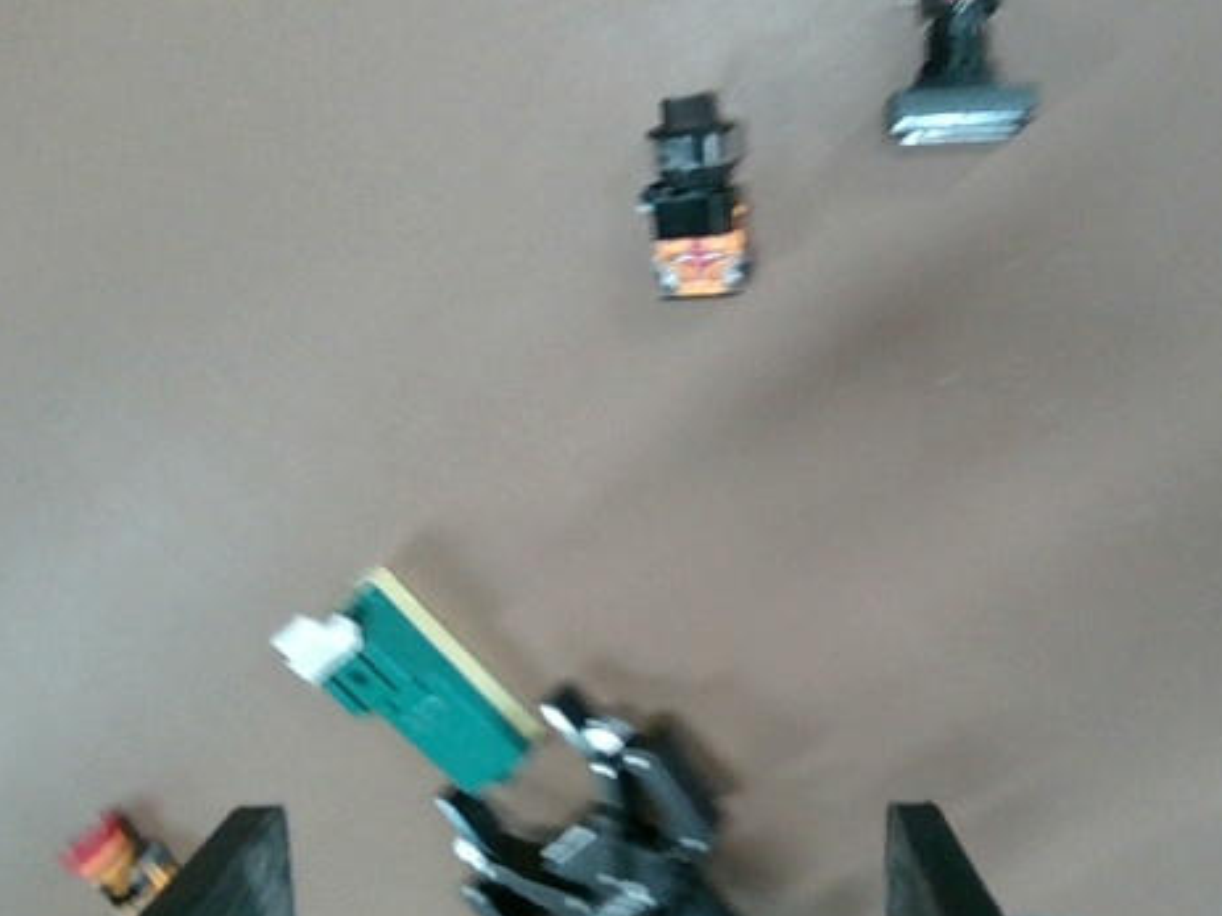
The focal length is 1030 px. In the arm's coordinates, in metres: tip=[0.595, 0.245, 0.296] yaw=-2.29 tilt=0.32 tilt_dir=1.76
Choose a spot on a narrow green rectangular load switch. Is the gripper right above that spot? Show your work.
Narrow green rectangular load switch: pixel (381, 653)
Where the gripper would land: (765, 352)
Gap right in the picture ≈ -0.172 m
Gap up in the picture ≈ -0.140 m
Picture right, in the arm's axes = (cos(yaw), sin(yaw)) = (cos(-2.29), sin(-2.29)) = (-0.659, -0.752)
Picture up, in the arm's axes = (-sin(yaw), cos(yaw)) = (0.752, -0.659)
Move = gap right × picture right + gap up × picture up = -0.172 × (-0.659, -0.752) + (-0.140) × (0.752, -0.659) = (0.008, 0.222) m
New position = tip + move = (0.595, 0.245) + (0.008, 0.222) = (0.603, 0.467) m
Distance to move = √(0.008² + 0.222²) = 0.222 m
Lined up (within 0.02 m)? 0.222 ≥ 0.02, so no
